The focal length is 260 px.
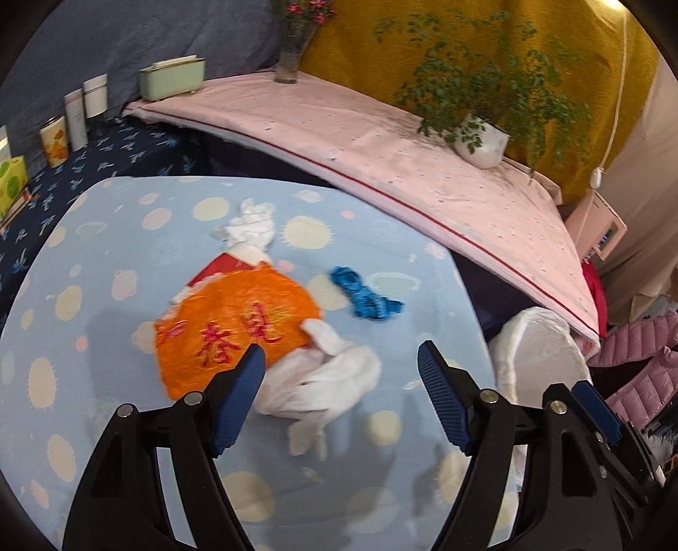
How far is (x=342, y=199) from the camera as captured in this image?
0.393m

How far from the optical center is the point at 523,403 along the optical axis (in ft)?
1.264

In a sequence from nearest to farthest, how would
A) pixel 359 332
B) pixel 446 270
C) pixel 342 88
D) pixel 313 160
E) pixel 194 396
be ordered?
pixel 194 396
pixel 359 332
pixel 446 270
pixel 313 160
pixel 342 88

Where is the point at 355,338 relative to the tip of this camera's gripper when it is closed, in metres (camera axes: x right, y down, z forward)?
(0.015, 0.027, 0.122)

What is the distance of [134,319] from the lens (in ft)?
0.646

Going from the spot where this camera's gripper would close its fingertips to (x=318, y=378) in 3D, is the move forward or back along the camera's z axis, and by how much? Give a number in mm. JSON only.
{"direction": "forward", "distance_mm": 59}

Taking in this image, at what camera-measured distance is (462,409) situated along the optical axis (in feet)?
0.227

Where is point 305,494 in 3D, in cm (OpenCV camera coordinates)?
(-2.7, 17.1, 14.9)

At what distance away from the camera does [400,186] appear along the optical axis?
386 millimetres

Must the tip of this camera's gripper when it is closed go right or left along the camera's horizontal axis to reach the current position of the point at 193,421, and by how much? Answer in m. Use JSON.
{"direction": "left", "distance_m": 0.043}

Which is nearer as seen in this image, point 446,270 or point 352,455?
point 352,455

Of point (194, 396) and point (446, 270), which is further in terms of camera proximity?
point (446, 270)

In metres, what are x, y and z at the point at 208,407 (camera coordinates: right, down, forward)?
(-0.043, 0.043, 0.069)

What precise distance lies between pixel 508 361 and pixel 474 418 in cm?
25.3

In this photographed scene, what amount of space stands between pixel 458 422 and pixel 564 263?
629mm

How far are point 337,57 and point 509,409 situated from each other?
1175 millimetres

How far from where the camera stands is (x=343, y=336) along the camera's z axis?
0.819 ft

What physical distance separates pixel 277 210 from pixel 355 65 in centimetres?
88.2

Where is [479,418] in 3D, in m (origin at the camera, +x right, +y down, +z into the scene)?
(0.045, 0.046, 0.066)

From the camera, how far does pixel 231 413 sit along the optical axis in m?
0.073

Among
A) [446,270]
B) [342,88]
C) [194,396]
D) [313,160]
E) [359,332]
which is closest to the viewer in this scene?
[194,396]

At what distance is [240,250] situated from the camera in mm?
232

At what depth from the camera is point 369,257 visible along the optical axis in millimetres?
328

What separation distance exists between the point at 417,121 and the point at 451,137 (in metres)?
0.251

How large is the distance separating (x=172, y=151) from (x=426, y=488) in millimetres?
761

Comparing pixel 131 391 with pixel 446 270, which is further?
pixel 446 270

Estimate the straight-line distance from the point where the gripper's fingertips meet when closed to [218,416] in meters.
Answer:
0.075
